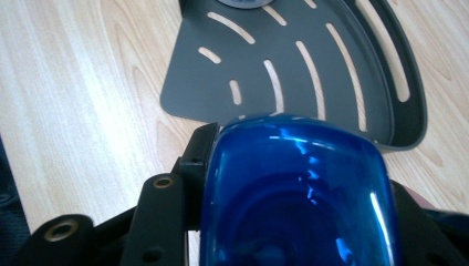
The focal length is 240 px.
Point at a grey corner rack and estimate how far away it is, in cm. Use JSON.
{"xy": [290, 58], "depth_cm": 23.9}
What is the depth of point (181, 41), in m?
0.233
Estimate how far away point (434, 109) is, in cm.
23.9
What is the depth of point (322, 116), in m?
0.229
